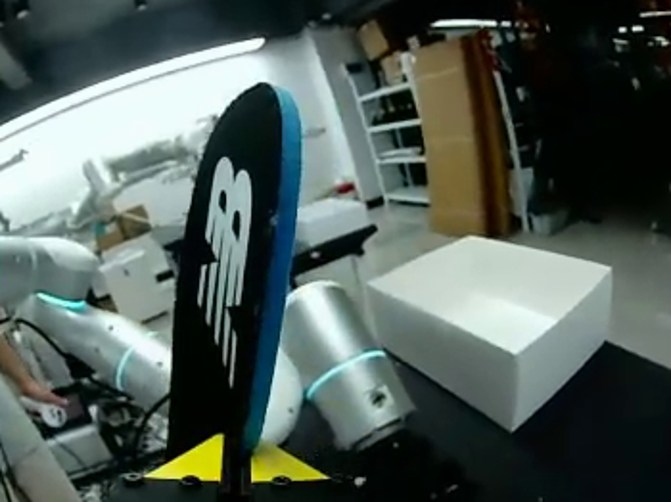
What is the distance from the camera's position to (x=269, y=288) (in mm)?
96

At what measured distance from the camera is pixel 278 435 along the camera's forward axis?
1.270 ft

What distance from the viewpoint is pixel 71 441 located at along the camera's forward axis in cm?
137.8

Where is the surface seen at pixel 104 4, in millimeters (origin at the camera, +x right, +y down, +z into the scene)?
(-2205, -2717, 3208)

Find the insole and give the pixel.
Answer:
(236, 265)

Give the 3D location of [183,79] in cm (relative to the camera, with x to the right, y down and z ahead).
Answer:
(-166.4, -205.8, 422.2)

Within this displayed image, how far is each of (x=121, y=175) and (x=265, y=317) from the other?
4.651 feet

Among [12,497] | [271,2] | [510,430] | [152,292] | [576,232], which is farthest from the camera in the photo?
[271,2]

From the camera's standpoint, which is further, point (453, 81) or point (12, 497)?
point (453, 81)

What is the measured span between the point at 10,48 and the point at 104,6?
1126 mm

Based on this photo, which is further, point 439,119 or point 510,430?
point 439,119

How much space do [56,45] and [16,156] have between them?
3.198 meters

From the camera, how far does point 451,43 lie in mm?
3066

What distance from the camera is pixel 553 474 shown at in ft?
1.370

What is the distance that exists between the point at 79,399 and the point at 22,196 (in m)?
3.365

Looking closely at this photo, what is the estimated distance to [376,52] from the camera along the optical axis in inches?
180.73

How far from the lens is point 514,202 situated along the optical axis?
340.9 cm

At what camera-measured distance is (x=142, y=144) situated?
1372 millimetres
